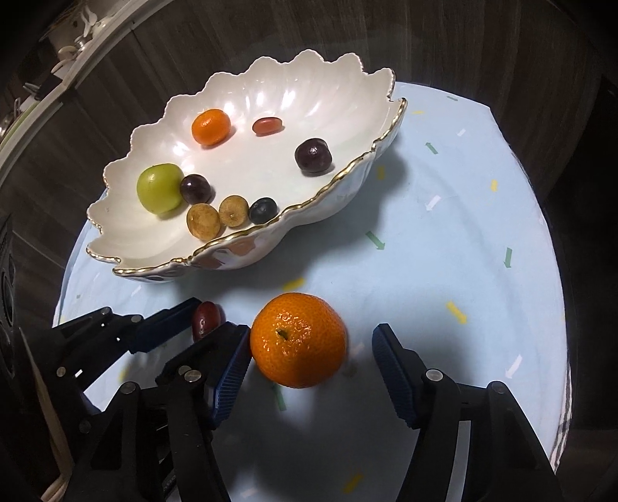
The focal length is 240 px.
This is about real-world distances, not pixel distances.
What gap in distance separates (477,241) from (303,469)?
17.2 cm

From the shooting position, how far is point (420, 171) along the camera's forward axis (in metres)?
0.161

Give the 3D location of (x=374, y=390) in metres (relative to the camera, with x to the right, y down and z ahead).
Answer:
(0.032, 0.064, 0.108)

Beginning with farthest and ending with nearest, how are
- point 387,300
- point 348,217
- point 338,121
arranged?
point 338,121
point 348,217
point 387,300

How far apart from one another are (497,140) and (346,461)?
0.928ft

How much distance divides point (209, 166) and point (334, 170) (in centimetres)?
13.6

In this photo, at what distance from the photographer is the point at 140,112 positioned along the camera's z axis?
42.8 cm

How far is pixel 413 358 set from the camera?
0.082 meters

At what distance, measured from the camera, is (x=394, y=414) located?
99 mm

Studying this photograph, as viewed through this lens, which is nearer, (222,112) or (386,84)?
(386,84)

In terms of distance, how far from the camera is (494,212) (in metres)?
0.131

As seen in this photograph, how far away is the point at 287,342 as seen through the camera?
9.6 cm

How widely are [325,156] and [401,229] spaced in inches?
2.92

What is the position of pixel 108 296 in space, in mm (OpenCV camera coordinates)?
(-209, 31, 175)

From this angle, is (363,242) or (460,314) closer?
(460,314)

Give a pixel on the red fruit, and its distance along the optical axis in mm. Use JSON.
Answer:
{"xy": [206, 318], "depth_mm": 133}

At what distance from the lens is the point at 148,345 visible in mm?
112

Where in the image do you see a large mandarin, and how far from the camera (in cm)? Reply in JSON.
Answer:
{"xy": [298, 340], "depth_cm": 9.6}

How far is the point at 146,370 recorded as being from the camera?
0.136 meters
